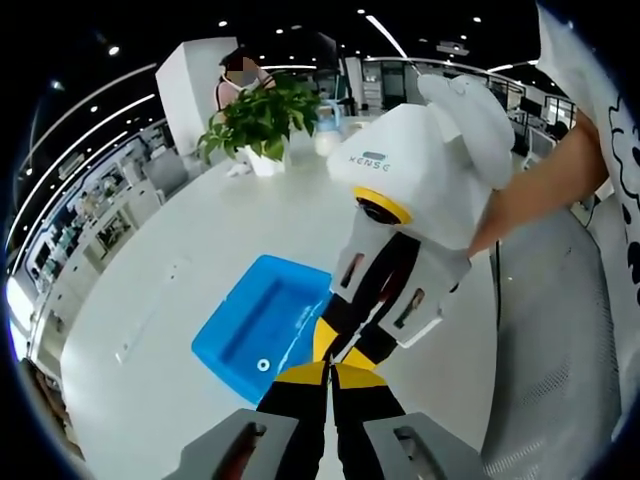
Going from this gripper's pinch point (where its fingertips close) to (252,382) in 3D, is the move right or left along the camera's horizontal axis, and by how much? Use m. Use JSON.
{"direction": "left", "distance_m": 0.103}

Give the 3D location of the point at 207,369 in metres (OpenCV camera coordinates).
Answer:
(-0.178, 0.159, 0.235)

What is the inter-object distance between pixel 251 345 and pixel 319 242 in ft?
0.698

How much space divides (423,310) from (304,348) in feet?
0.546

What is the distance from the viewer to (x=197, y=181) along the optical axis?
0.826 metres

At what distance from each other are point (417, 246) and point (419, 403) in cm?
18.1

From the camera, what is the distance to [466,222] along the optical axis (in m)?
0.076

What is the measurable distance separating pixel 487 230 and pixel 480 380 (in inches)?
7.61

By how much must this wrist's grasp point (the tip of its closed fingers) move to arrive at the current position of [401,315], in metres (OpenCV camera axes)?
(0.041, -0.022, 0.011)

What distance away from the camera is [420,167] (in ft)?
0.207

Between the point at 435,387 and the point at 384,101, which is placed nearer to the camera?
the point at 435,387

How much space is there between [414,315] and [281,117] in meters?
0.598

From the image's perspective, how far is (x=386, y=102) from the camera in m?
4.404

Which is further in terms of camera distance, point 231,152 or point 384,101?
point 384,101

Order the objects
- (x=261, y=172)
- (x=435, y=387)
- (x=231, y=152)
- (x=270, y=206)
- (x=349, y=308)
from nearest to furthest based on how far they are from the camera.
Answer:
(x=349, y=308)
(x=435, y=387)
(x=270, y=206)
(x=231, y=152)
(x=261, y=172)

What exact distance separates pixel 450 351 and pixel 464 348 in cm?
2.1

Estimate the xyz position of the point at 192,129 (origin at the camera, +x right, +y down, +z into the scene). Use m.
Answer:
(-1.973, -1.824, 2.098)

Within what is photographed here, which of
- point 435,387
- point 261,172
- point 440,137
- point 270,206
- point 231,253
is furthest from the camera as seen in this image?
point 261,172

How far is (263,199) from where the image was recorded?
0.539m

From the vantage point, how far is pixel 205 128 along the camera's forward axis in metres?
2.088

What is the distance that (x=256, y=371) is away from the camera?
230 millimetres

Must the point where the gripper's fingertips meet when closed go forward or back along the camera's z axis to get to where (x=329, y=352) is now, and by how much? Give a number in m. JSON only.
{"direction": "forward", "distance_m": 0.037}

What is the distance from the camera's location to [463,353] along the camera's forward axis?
0.207 metres

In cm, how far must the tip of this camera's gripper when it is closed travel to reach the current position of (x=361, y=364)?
3.2

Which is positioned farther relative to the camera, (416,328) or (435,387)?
(435,387)

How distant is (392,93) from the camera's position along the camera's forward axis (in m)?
4.200

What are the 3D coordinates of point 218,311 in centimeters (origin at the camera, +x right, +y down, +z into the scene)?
(-14.6, 6.8, 23.9)
